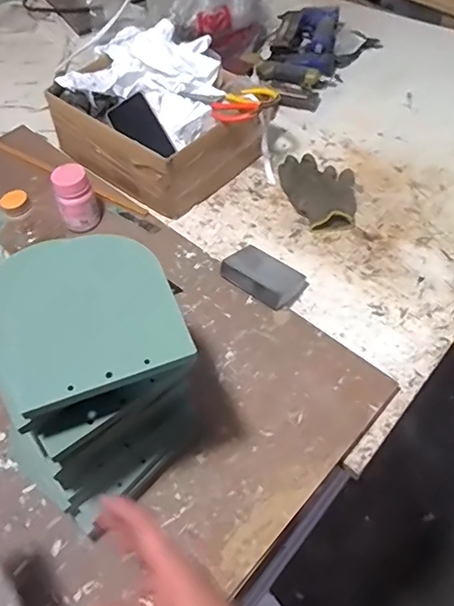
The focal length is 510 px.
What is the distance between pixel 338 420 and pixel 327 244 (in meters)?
0.294

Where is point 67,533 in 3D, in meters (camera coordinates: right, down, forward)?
(-0.163, 0.234, 0.542)

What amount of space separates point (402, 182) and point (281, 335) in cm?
38.9

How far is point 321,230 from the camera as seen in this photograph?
0.808 m

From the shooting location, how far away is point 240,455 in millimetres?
583

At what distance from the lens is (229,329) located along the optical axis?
0.686m

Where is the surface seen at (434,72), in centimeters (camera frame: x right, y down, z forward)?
(43.9, -49.0, 107.6)

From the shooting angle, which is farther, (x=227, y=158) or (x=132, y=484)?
(x=227, y=158)

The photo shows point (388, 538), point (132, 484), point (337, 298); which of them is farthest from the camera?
point (388, 538)

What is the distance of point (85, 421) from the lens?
450 mm

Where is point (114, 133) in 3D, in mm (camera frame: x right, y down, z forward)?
(-184, -279, 817)

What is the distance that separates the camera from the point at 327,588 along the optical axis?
4.259 feet

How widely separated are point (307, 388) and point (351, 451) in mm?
82

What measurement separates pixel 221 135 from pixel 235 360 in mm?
356

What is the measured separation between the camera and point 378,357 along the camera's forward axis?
669 millimetres

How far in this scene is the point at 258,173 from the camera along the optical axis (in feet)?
2.956

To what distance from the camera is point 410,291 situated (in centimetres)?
73.3

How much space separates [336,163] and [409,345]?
14.84 inches

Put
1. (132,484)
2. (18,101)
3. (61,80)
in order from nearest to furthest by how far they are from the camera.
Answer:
(132,484) → (61,80) → (18,101)

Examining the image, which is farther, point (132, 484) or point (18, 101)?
point (18, 101)

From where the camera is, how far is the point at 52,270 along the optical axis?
0.468 metres

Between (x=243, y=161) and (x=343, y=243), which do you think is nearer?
(x=343, y=243)

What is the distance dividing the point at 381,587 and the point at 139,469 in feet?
3.261
